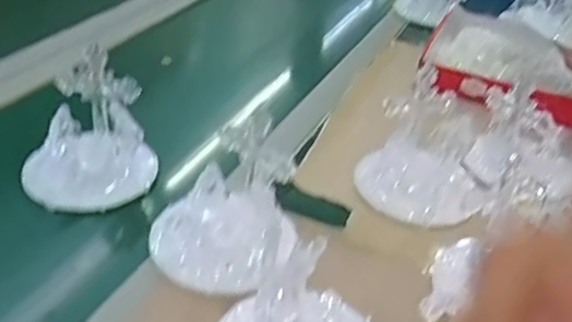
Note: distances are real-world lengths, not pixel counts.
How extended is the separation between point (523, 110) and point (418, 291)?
9.96 inches

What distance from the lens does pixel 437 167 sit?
686mm

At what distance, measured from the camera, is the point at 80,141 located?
2.264 ft

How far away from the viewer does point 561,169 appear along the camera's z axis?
2.293 feet

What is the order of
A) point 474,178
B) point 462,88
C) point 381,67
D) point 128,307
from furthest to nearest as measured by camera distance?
1. point 381,67
2. point 462,88
3. point 474,178
4. point 128,307

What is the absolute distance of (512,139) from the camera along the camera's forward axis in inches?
28.28

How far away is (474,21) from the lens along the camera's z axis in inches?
39.57

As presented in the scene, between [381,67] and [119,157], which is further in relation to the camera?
[381,67]

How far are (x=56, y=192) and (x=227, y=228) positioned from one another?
0.188 meters

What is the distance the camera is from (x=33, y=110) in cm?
66.0

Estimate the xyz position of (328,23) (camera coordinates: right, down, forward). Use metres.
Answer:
(0.115, -0.377, 1.762)

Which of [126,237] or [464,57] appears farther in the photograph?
[464,57]

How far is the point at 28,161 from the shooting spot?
0.659 meters

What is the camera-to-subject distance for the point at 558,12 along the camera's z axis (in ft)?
2.704

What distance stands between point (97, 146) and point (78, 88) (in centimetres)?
6.3

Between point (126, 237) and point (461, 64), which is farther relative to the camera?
point (461, 64)

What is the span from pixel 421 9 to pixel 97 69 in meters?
0.692

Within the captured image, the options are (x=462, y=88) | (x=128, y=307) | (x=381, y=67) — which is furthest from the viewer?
(x=381, y=67)

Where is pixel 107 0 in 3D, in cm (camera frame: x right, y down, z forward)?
(-41.8, -37.6, 152.0)

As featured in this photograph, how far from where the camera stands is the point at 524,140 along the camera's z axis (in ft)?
2.312

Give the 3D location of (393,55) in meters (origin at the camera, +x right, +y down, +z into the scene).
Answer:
(0.171, -0.168, 1.020)

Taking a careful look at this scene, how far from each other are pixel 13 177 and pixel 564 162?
1.920 feet

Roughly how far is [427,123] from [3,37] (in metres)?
1.157
